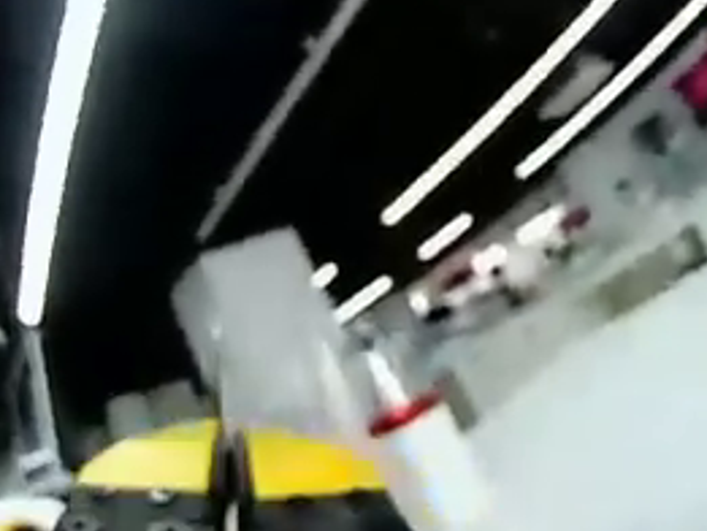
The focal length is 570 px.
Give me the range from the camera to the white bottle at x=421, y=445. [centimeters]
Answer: 30.8cm.
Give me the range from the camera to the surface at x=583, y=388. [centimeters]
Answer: 68.1cm.
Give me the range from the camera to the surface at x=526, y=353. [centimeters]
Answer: 276.5cm.
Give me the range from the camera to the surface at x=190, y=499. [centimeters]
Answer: 8.2cm.
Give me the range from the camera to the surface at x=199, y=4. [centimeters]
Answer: 253.3cm.
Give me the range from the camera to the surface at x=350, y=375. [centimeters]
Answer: 33.6cm.
